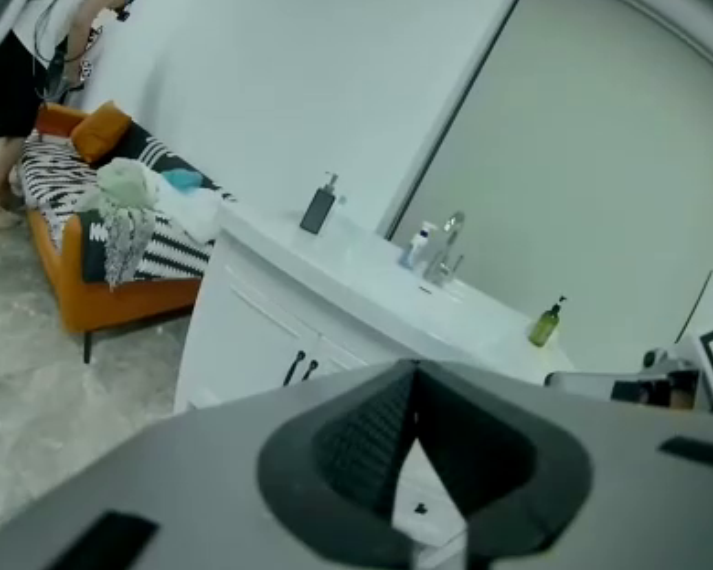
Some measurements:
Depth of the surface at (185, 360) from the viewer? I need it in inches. 31.4
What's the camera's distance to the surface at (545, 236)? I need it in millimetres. 965
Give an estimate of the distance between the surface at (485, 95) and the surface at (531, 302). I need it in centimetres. 94.6
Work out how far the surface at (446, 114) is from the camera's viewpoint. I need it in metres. 0.921
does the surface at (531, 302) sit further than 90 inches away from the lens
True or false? false
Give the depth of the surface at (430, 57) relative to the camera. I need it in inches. 31.6
